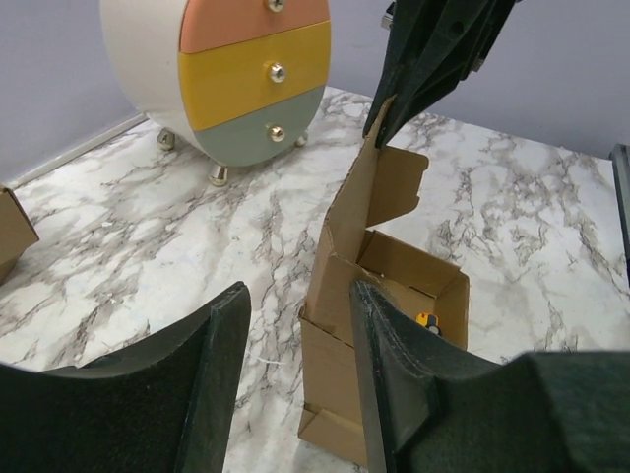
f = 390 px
Prompt: Distance of the box at <18, 236> from the gripper fingertips?
Response: Estimated at 13.2 inches.

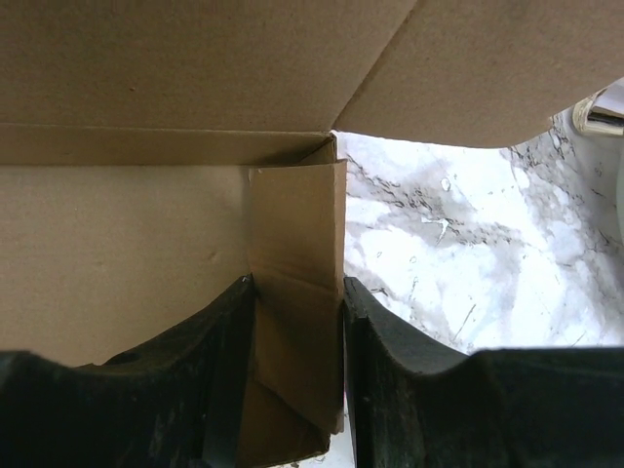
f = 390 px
Prompt: Distance of the box at <172, 170> from the gripper fingertips?
Response: Estimated at 2.5 inches.

